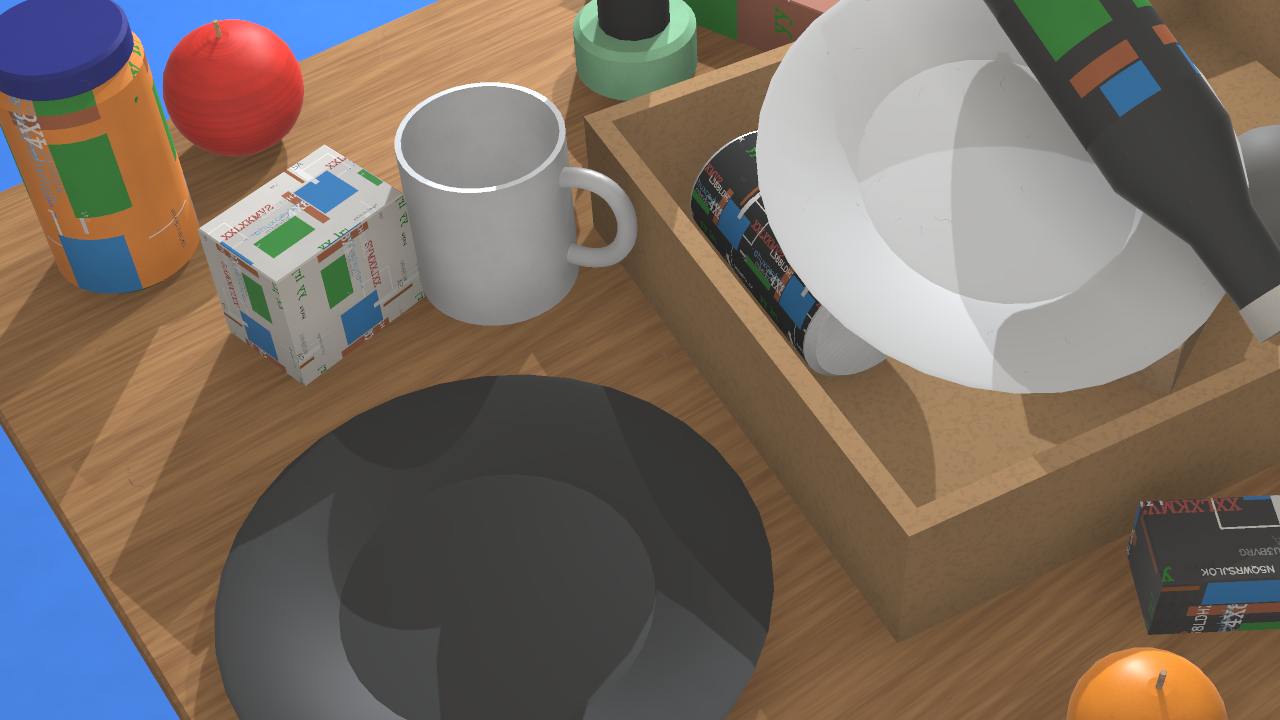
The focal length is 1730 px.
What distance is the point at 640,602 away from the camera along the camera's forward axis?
0.751m

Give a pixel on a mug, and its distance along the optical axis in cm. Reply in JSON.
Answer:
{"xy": [503, 227], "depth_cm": 82.9}

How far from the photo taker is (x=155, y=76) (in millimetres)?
2286

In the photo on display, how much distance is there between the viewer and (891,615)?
0.730 meters

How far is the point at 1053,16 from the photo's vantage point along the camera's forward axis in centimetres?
77.9

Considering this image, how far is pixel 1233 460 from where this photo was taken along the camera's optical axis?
0.768 metres

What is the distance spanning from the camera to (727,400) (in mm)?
824

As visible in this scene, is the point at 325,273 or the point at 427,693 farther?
the point at 325,273

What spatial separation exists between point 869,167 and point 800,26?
0.658 ft

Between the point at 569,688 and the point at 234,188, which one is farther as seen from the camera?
the point at 234,188

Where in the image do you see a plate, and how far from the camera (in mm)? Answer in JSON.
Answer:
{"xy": [963, 207], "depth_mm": 808}

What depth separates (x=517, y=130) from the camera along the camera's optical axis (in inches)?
34.74

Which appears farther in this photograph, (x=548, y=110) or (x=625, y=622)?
(x=548, y=110)

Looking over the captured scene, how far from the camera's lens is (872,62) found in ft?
2.730

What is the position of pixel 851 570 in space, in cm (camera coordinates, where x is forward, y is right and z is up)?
(75.4, 9.2, -9.2)

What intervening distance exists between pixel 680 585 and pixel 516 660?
78mm

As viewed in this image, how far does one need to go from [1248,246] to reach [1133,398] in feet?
0.312

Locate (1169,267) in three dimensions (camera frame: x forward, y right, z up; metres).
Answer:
(0.793, 0.243, 0.042)

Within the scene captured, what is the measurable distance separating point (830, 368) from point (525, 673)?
0.209 metres
